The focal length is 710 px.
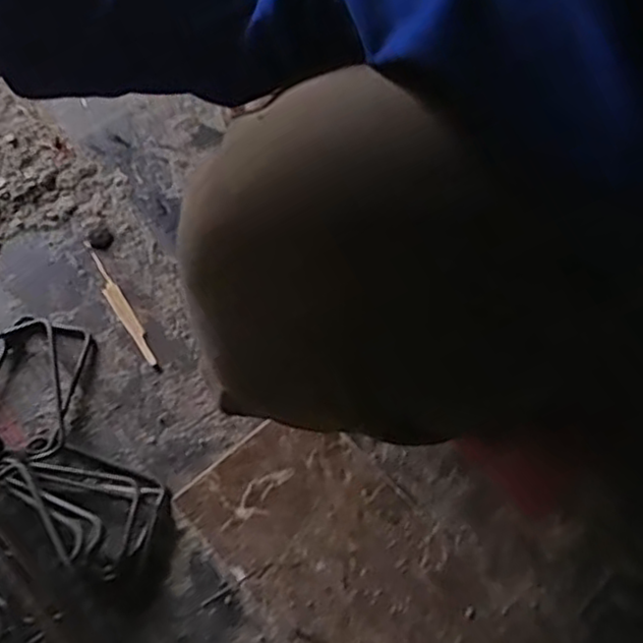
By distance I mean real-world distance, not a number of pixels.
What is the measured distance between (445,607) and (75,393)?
12.97 inches

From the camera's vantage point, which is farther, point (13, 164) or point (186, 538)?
point (13, 164)

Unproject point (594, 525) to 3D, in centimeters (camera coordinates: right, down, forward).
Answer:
(20.8, 15.6, 55.0)

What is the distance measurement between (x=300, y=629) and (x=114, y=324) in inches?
11.52

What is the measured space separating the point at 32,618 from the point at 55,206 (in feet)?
1.231

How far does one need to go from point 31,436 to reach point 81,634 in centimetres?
15.6

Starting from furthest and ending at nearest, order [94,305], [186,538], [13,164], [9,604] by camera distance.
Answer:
[13,164]
[94,305]
[186,538]
[9,604]

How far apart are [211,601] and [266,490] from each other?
3.51 inches

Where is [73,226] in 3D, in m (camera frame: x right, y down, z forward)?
(-0.231, -0.088, 0.656)

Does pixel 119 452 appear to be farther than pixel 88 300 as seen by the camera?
No

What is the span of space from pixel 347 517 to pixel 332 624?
76 mm

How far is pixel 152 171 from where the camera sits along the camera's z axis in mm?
697

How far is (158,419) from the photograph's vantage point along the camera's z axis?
0.569m

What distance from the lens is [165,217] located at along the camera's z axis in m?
0.672

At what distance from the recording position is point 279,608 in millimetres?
502

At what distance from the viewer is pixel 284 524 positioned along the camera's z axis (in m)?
0.532

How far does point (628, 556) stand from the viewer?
0.542 metres

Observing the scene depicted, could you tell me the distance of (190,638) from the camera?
1.603 feet

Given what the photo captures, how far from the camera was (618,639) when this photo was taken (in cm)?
50.9

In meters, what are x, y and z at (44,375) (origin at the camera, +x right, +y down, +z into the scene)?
(-0.230, 0.045, 0.581)

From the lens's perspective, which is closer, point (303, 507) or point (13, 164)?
point (303, 507)

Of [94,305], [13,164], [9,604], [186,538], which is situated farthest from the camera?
[13,164]

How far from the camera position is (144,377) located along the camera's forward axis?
0.586 metres
